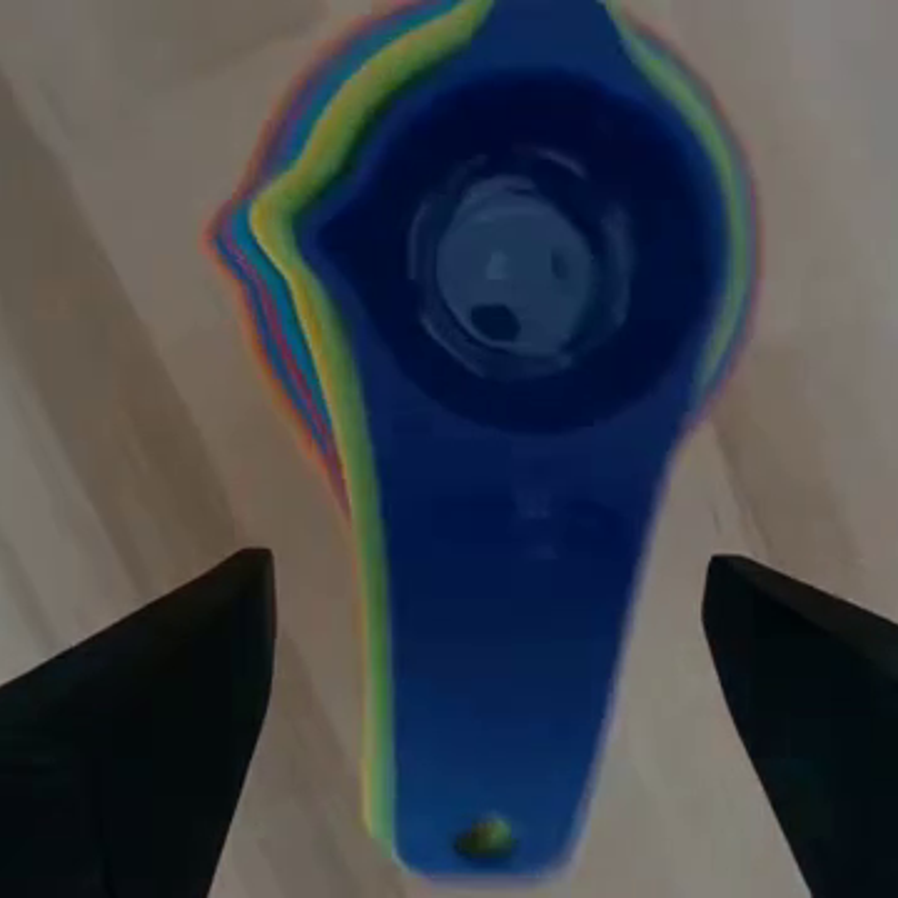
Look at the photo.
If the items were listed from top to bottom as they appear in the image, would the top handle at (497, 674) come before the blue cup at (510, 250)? no
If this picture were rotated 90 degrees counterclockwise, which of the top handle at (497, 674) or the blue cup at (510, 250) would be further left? the blue cup
